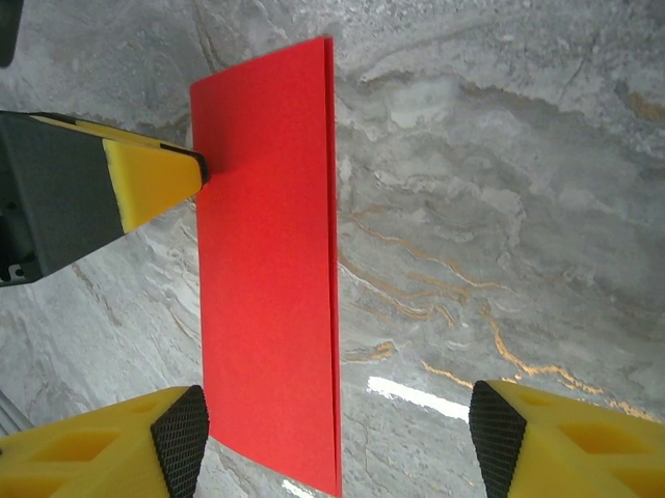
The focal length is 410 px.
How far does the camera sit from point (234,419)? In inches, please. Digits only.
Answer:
8.4
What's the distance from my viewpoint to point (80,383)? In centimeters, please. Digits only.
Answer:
36.1
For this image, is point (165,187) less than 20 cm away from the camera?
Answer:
Yep.
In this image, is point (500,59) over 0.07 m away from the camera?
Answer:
Yep.
